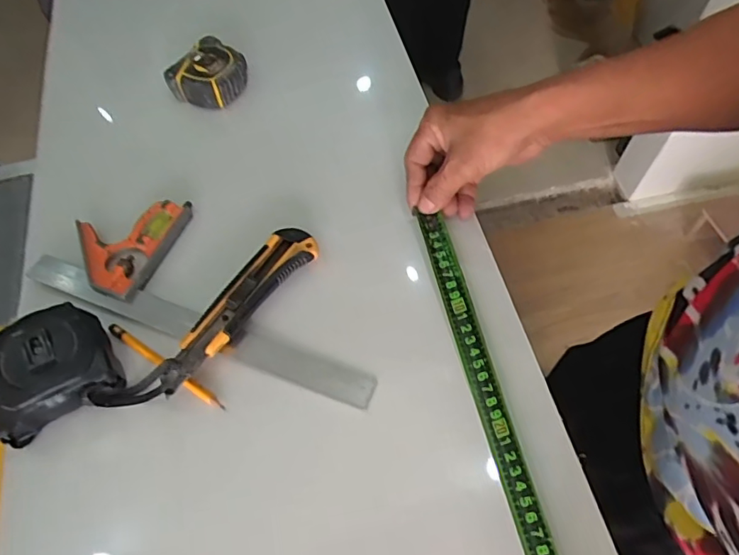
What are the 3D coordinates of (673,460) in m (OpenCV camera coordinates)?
(0.218, 0.131, 0.389)

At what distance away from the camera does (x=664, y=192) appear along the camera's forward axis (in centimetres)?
152.6

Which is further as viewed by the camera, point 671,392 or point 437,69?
point 437,69

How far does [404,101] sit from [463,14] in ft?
0.95

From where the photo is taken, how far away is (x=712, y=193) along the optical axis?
1510 millimetres

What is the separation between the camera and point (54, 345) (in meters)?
0.38

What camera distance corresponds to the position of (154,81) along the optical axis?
129.1 centimetres

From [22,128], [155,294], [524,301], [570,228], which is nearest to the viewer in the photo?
[155,294]

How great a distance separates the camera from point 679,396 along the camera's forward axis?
1.151 feet

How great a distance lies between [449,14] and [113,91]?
0.90 metres

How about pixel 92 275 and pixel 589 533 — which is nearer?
pixel 589 533

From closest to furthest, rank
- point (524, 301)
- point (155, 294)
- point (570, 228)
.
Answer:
point (155, 294) → point (524, 301) → point (570, 228)

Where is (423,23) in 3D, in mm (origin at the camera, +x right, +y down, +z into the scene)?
(148, -693, 1482)

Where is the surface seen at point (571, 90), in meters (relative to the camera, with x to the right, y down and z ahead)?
(0.143, -0.133, 0.385)

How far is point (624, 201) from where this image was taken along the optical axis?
5.023 feet

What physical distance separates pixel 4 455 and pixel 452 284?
13.54 inches

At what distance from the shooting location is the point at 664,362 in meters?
0.39

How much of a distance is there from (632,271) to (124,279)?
1.21 meters

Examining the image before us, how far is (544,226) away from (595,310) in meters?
0.25

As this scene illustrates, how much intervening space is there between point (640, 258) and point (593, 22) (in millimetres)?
804

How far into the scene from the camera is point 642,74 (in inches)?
14.93

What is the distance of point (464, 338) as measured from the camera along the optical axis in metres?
0.42

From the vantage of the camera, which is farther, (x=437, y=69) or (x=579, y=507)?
(x=437, y=69)
